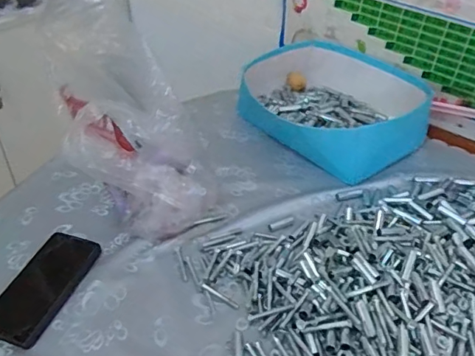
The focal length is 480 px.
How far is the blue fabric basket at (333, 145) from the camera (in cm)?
84.3
